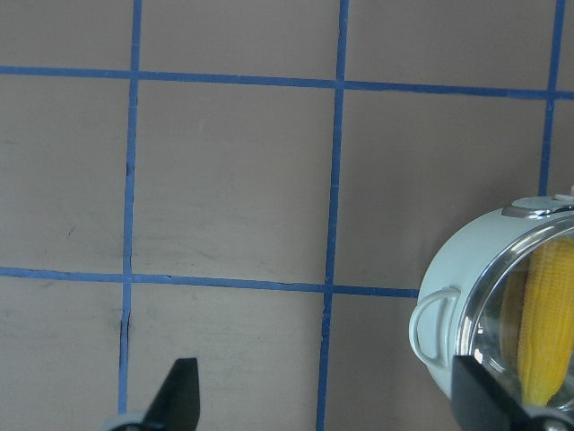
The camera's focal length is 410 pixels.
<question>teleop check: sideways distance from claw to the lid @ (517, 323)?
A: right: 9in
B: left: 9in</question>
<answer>A: right: 9in</answer>
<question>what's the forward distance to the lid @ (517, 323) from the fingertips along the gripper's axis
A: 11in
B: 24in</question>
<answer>A: 11in</answer>
